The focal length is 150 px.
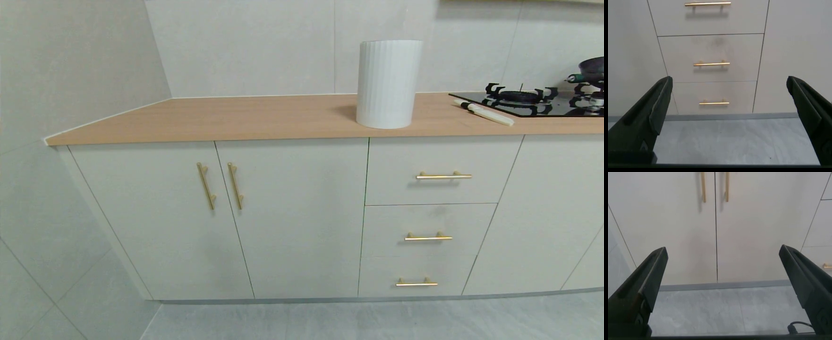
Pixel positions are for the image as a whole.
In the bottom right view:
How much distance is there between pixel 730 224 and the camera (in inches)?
25.06

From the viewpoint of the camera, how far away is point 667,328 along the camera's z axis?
75.5cm

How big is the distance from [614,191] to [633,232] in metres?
0.166

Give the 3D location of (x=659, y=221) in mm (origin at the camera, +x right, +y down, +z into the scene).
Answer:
(-248, -140, 604)

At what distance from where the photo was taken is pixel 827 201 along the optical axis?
0.608 metres

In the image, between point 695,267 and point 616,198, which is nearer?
point 616,198

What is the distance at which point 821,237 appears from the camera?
0.713 meters

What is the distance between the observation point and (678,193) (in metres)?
0.544

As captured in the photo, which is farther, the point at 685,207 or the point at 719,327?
the point at 719,327

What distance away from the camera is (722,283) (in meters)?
0.930

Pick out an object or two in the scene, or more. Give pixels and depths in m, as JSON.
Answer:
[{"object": "double cabinet doors", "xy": [715, 218], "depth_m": 0.617}]

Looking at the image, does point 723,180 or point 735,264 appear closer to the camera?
point 723,180

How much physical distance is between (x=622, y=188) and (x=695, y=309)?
0.667 m

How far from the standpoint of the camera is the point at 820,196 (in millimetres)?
592

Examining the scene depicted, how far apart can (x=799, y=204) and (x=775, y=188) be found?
0.128 meters

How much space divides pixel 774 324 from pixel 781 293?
8.68 inches

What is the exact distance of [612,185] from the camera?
1.672ft

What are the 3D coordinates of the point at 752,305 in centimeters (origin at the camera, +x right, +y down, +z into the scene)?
(18.5, 28.1, 86.1)
